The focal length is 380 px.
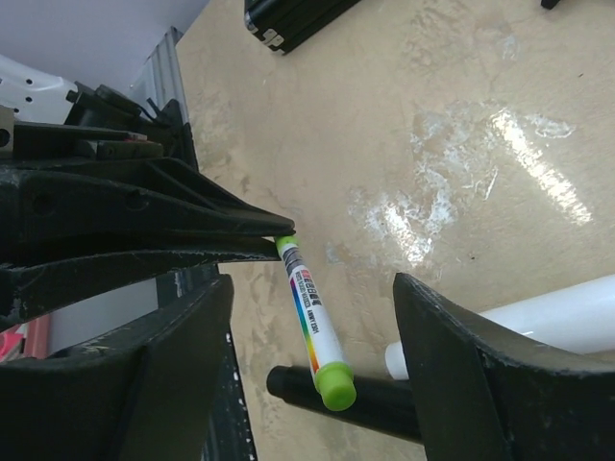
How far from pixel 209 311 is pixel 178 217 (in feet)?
0.192

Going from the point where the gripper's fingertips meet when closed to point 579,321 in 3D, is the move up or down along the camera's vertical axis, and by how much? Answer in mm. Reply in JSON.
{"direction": "down", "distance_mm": 23}

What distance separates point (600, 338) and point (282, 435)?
0.245m

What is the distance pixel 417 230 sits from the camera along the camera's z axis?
0.285 meters

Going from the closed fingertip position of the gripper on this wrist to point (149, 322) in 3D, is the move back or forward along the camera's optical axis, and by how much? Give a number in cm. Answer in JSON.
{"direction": "back", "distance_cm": 5.4}

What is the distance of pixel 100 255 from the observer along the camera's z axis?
0.471 ft

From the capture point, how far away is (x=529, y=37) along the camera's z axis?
0.875 ft

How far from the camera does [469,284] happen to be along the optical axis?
0.825 ft

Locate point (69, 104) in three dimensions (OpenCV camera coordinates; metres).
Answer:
(-0.278, -0.150, 0.423)

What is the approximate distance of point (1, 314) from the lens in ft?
0.416

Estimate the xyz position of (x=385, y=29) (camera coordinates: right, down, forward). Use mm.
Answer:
(67, -198, 358)

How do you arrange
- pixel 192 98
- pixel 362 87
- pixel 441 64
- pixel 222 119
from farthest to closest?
1. pixel 192 98
2. pixel 222 119
3. pixel 362 87
4. pixel 441 64

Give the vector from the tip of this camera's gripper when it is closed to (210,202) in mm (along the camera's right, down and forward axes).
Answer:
(-51, -35, 40)

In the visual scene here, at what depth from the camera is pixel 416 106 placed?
1.029ft

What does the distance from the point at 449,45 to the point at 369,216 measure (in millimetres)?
155

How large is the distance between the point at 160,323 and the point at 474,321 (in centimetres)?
8.1

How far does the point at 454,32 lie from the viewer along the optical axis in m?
0.308

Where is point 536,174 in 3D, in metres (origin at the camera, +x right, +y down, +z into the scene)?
(0.143, -0.040, 0.242)

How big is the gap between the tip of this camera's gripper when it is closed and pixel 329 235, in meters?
0.190

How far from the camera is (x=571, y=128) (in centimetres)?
23.6

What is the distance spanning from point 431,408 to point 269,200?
0.320m

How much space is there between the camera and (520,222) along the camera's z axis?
24.1 centimetres

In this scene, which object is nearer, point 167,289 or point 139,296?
point 167,289

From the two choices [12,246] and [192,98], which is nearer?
[12,246]

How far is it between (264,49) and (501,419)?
19.97 inches

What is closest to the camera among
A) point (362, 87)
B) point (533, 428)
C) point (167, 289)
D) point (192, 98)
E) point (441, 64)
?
point (533, 428)

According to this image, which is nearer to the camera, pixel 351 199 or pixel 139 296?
pixel 351 199
